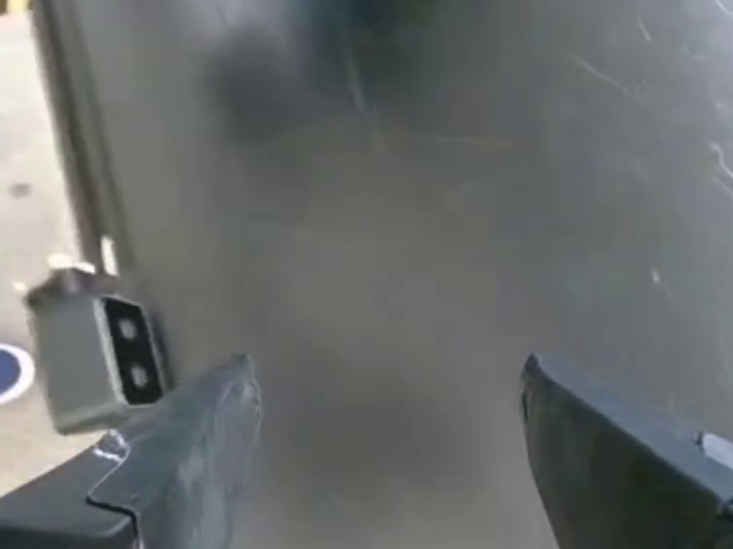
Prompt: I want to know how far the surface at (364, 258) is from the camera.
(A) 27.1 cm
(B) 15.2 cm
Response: (A) 27.1 cm

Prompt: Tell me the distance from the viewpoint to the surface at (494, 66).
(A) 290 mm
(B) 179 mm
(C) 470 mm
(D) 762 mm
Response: (A) 290 mm

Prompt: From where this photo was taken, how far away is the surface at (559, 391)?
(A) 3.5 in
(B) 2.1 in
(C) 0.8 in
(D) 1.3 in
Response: (A) 3.5 in

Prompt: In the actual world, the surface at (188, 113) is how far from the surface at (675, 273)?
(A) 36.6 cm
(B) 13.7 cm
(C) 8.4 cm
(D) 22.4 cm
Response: (D) 22.4 cm

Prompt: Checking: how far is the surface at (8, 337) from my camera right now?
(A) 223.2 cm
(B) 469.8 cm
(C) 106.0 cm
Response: (C) 106.0 cm

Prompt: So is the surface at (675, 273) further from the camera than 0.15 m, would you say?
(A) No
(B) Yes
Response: (B) Yes

